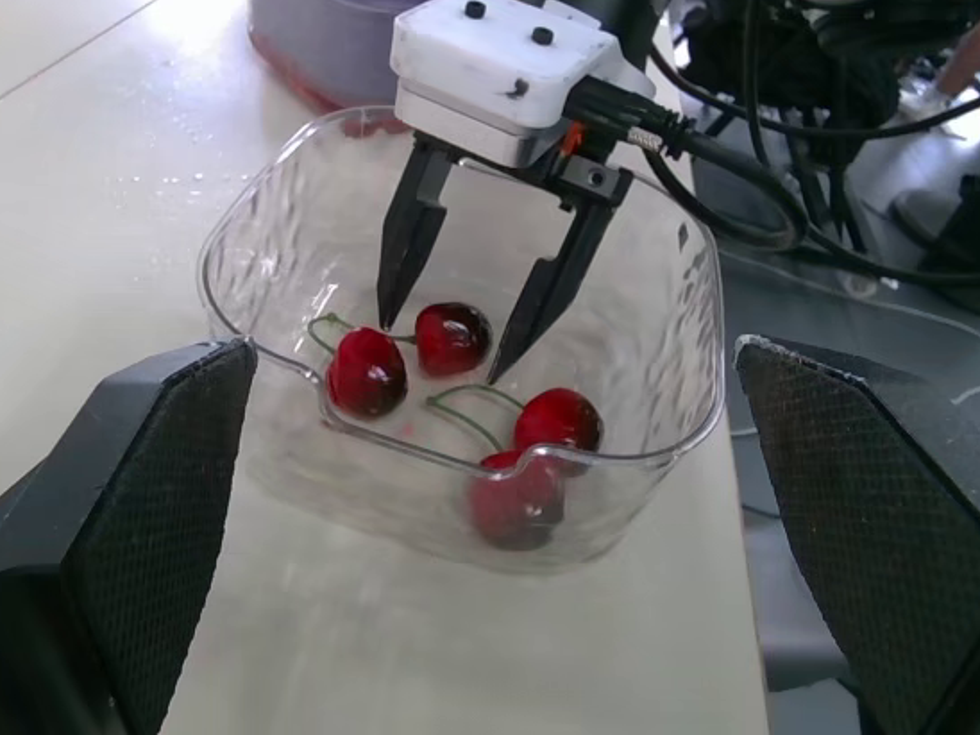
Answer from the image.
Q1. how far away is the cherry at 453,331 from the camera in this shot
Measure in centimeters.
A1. 26.5cm

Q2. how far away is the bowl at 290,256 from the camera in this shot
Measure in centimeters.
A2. 30.0cm

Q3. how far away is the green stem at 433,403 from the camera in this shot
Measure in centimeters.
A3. 26.9cm

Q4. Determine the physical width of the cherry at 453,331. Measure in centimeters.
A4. 2.9cm

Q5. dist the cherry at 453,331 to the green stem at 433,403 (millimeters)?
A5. 29mm

